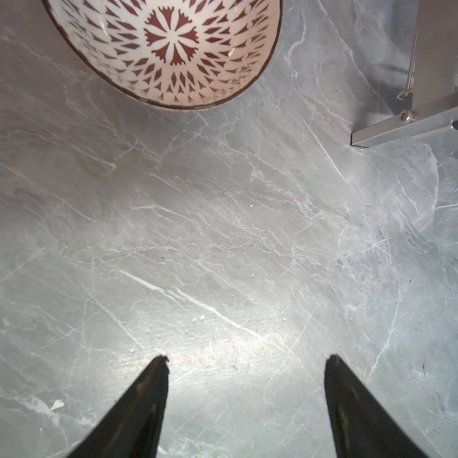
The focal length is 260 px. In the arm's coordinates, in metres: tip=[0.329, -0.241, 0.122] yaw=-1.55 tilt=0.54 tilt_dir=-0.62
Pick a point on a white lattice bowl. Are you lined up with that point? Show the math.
White lattice bowl: pixel (181, 53)
Where the gripper would land: (202, 290)
Error right in the picture ≈ -0.014 m
Error up in the picture ≈ 0.152 m
Picture right, in the arm's axes = (cos(yaw), sin(yaw)) = (cos(-1.55), sin(-1.55)) = (0.021, -1.000)
Picture up, in the arm's axes = (-sin(yaw), cos(yaw)) = (1.000, 0.021)
Move = error right × picture right + error up × picture up = -0.014 × (0.021, -1.000) + 0.152 × (1.000, 0.021) = (0.152, 0.017) m
Goal = tip + move = (0.329, -0.241) + (0.152, 0.017) = (0.481, -0.224) m
Distance to move = √(0.152² + 0.017²) = 0.153 m
Lined up (within 0.02 m)? 0.153 ≥ 0.02, so no
